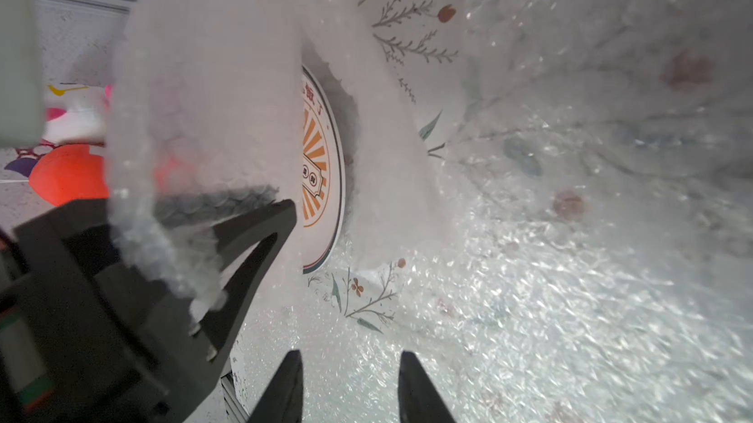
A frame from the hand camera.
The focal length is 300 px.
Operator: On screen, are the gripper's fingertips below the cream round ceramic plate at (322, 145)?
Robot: yes
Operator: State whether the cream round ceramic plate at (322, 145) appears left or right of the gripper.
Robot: left
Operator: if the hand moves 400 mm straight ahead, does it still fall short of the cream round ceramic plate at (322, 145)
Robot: no
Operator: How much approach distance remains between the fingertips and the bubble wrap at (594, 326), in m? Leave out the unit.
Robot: 0.029
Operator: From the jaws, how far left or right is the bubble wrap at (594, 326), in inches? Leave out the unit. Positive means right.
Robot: 4.0
